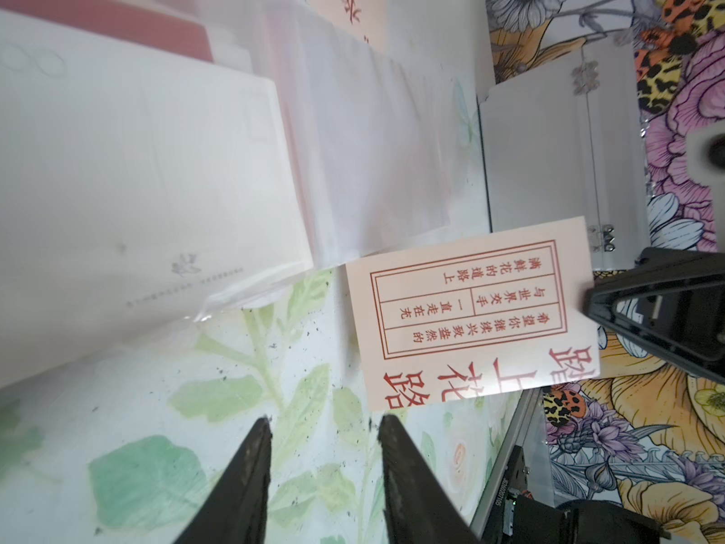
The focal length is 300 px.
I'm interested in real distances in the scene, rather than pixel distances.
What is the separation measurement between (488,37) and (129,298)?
64.4 cm

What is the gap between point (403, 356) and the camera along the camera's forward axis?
8.05 inches

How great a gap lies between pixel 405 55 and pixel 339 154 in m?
0.156

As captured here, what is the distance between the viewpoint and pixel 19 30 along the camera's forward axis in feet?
0.244

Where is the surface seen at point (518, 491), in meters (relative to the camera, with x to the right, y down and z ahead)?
(0.210, 0.281, 0.452)

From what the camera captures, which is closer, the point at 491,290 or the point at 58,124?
the point at 58,124

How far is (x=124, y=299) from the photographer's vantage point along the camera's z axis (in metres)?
0.094

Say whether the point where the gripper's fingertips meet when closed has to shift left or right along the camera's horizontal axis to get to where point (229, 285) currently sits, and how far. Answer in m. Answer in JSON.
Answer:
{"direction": "left", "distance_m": 0.045}

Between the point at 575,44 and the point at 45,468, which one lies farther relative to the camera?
the point at 575,44

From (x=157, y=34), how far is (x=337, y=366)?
0.183 m

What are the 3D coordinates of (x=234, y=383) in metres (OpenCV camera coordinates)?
(-0.063, 0.050, 0.143)

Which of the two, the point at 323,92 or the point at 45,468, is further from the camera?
the point at 323,92

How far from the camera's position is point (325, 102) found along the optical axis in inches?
7.87

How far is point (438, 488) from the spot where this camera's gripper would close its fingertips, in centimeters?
3.7

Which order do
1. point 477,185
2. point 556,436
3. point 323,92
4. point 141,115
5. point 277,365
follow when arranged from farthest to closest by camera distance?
point 556,436 > point 477,185 > point 323,92 > point 277,365 > point 141,115

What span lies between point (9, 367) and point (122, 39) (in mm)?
104

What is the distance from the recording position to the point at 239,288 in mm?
126

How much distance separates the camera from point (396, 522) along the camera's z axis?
0.083 meters

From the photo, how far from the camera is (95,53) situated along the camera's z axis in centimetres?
8.9

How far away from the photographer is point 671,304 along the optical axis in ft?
0.685

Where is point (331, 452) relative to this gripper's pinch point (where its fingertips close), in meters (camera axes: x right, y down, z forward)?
(-0.010, 0.059, 0.099)

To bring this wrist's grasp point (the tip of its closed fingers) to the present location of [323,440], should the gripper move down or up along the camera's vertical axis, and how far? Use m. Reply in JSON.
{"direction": "down", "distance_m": 0.049}

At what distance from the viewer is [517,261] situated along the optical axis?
0.203 m

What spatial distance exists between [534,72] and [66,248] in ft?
1.668

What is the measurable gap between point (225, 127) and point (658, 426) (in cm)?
79.6

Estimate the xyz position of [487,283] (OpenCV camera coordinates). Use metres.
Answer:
(0.078, 0.006, 0.203)

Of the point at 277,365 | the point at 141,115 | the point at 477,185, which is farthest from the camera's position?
the point at 477,185
